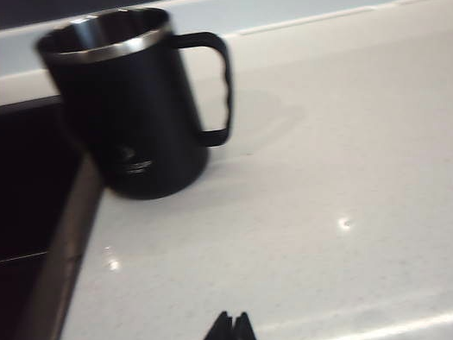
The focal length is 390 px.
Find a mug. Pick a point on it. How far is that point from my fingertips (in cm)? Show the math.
Where the fingertips would meet: at (235, 329), depth ≈ 9.6 cm
Mug: at (113, 61), depth ≈ 21.8 cm
Ahead = object depth - fingertip depth = 21.8 - 9.6 = 12.2 cm
Right of the fingertips ≈ -7.9 cm
Down from the fingertips ≈ -10.1 cm
Straight-line distance = √(ahead² + right² + down²) = √(12.2² + (-7.9)² + (-10.1)²) = 17.7 cm
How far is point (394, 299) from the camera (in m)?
0.198
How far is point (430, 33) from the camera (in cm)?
47.4
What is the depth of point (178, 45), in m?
0.245
